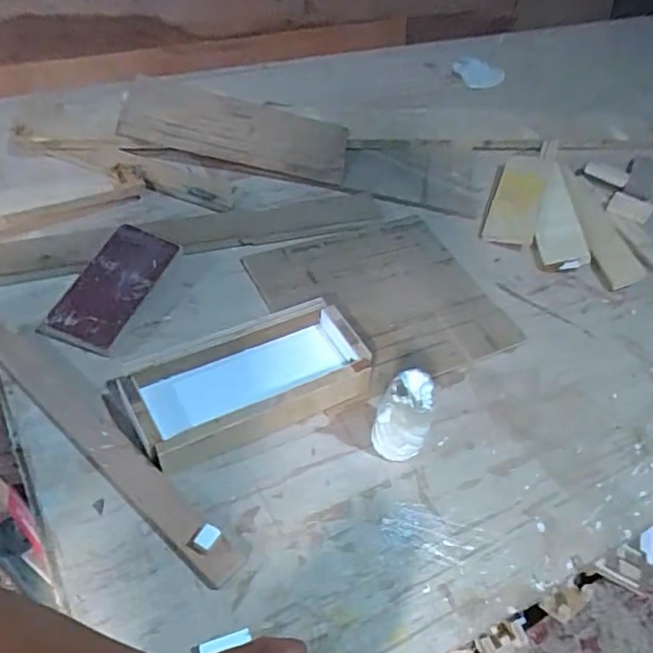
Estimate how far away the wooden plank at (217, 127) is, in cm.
97.3
